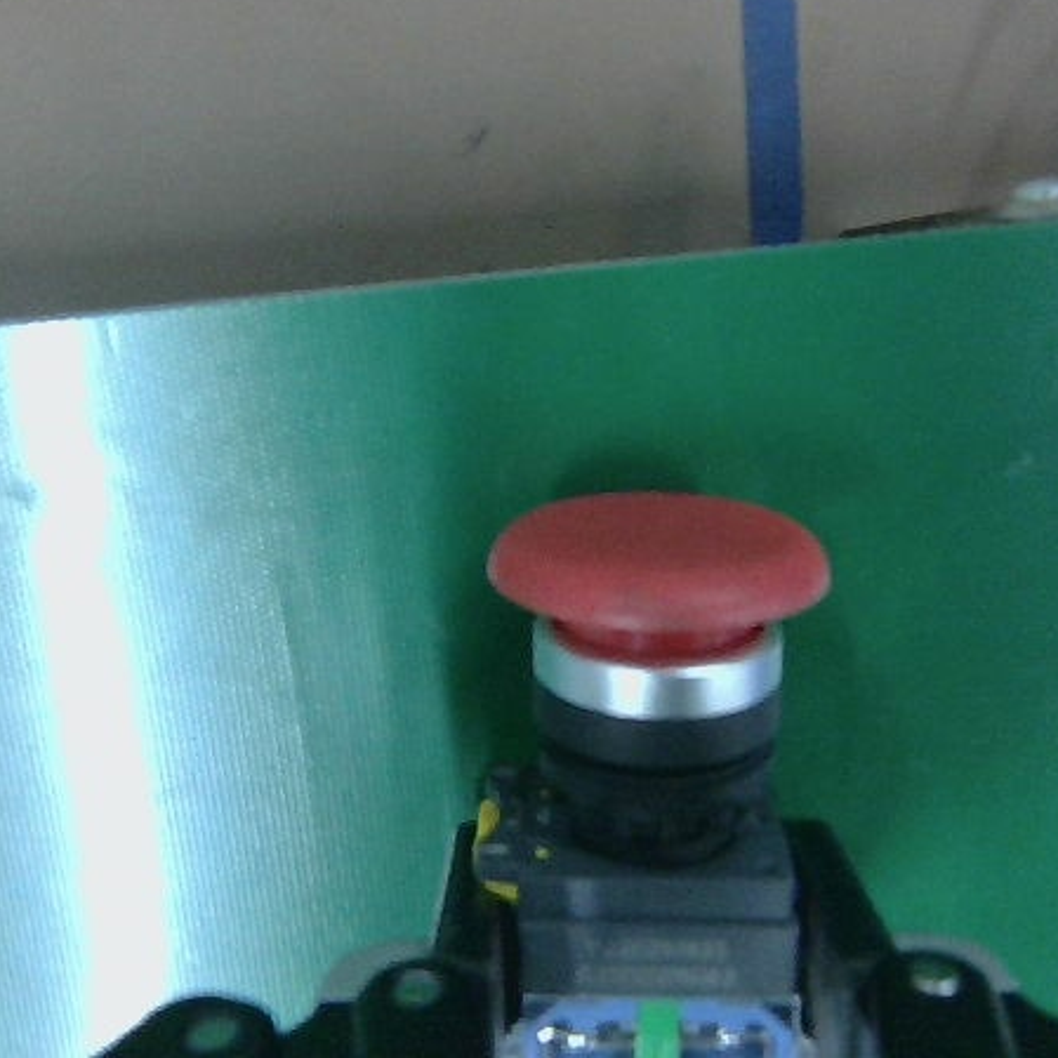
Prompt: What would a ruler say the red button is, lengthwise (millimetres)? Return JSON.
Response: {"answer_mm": 40}

